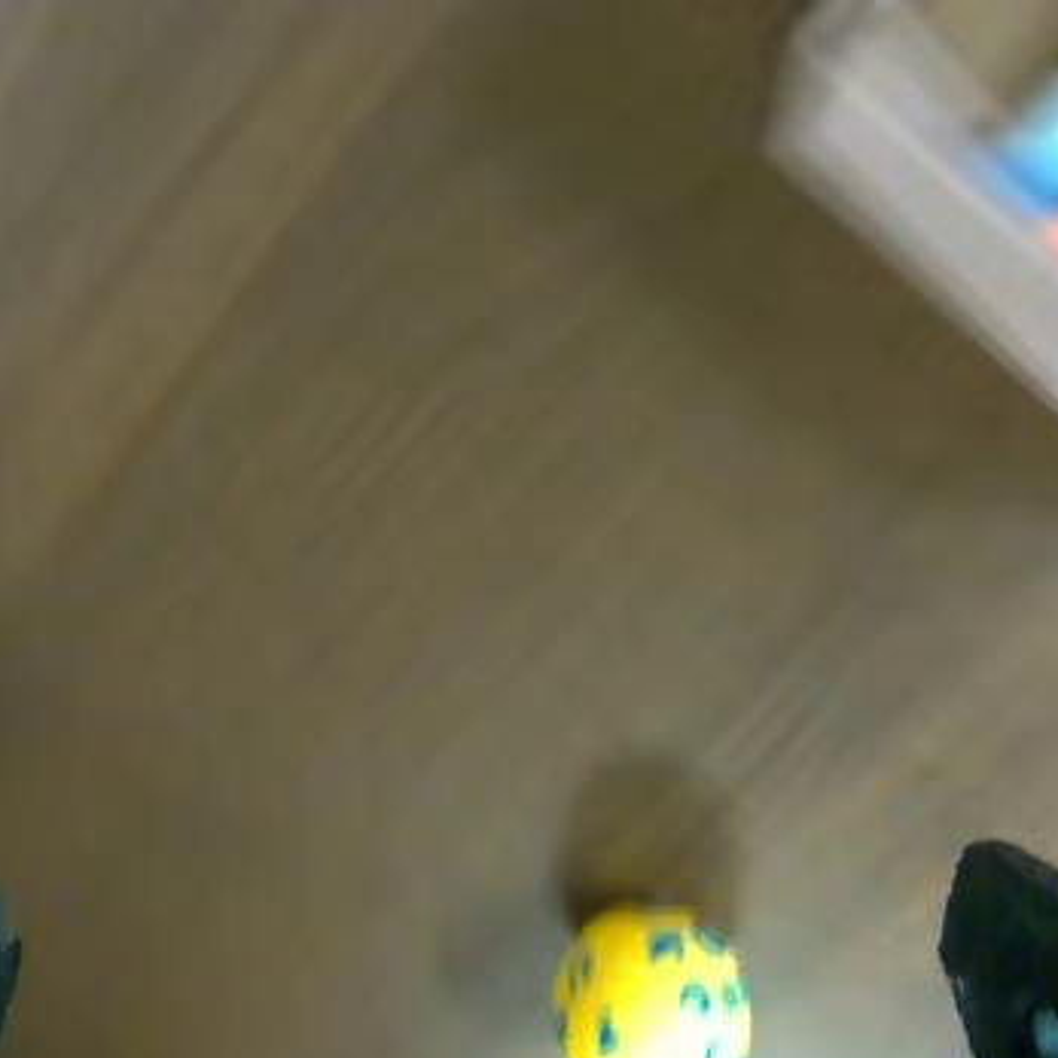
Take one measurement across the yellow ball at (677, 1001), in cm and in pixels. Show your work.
Physical span ≈ 6.3 cm
Endpoints: (556, 1001), (748, 1001)
Apparent span = 748 − 556 = 192 px
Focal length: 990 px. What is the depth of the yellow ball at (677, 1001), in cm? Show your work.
Distance = focal length × physical span / apparent span = 990 × 6.3 / 192 = 32.5 cm
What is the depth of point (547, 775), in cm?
36.7
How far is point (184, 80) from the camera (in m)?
0.355
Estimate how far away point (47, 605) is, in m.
0.398
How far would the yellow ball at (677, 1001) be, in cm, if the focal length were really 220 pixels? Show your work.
Distance = focal length × physical span / apparent span = 220 × 6.3 / 192 = 7.2 cm
